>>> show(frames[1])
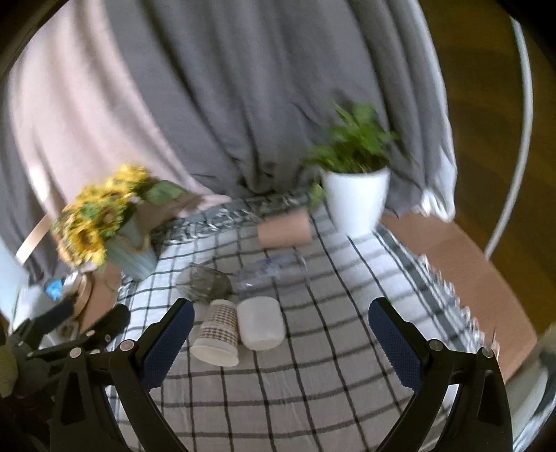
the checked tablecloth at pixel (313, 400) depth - 22.5 centimetres
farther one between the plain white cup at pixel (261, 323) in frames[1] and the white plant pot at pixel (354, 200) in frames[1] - the white plant pot
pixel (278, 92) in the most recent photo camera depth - 35.2 centimetres
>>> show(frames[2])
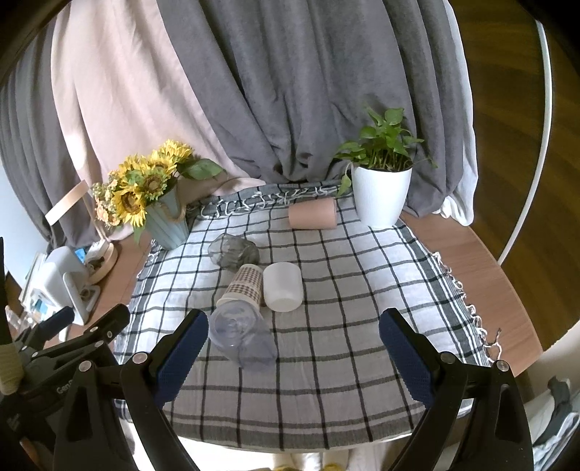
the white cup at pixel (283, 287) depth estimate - 34.6 centimetres
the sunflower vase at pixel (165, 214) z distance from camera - 47.4 centimetres
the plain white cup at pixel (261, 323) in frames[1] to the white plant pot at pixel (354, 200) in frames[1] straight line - 27.0 centimetres
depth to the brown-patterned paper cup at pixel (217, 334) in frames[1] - 26.6 centimetres
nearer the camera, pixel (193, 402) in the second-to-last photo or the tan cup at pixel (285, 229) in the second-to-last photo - pixel (193, 402) in the second-to-last photo
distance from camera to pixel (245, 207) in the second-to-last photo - 55.9 centimetres
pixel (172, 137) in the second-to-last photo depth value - 43.3 centimetres
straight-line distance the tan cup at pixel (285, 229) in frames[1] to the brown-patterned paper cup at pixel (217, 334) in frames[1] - 24.0 centimetres
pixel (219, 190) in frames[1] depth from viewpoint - 59.9 centimetres
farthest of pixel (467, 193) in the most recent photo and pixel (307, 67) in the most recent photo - pixel (467, 193) in the most recent photo
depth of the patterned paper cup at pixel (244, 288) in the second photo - 34.5 centimetres
